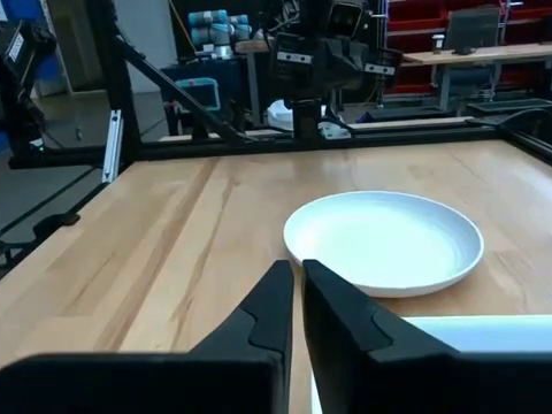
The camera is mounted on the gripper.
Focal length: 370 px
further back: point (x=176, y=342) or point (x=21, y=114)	point (x=21, y=114)
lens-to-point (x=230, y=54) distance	2707 mm
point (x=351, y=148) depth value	728 mm
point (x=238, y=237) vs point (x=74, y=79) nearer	point (x=238, y=237)
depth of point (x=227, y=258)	411 mm
